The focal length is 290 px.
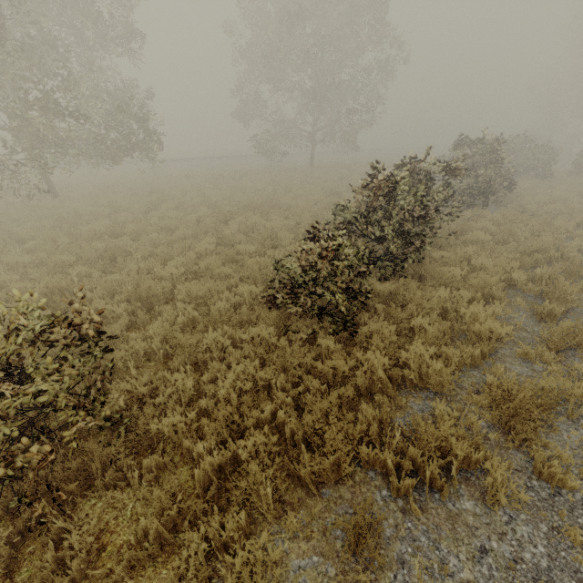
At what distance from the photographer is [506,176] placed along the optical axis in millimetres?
15617

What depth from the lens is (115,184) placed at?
19.8 metres

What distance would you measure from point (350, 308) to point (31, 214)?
50.7ft

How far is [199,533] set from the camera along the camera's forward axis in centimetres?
298

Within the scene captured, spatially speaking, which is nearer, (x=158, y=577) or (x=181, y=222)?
(x=158, y=577)

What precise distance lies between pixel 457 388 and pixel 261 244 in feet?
25.3

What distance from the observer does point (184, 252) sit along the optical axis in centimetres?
975

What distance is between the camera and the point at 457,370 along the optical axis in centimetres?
497

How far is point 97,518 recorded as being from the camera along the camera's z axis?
3.18 metres

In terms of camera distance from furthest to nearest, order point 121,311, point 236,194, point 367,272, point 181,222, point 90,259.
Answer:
point 236,194
point 181,222
point 90,259
point 121,311
point 367,272

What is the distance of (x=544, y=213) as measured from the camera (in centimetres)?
1417

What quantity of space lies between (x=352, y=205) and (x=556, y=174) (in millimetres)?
27520

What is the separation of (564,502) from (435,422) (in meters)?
1.40

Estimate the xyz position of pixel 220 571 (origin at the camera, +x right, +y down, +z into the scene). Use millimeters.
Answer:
(-673, 2669, 2777)

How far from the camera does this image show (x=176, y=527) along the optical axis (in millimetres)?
3166

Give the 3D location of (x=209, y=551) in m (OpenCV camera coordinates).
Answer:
(-0.82, 2.63, 2.95)

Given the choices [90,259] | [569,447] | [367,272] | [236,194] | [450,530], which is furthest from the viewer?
[236,194]

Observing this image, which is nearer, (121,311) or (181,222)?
(121,311)

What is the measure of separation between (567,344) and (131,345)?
309 inches

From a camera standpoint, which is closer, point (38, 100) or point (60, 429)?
point (60, 429)

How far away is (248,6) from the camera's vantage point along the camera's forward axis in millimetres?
21922
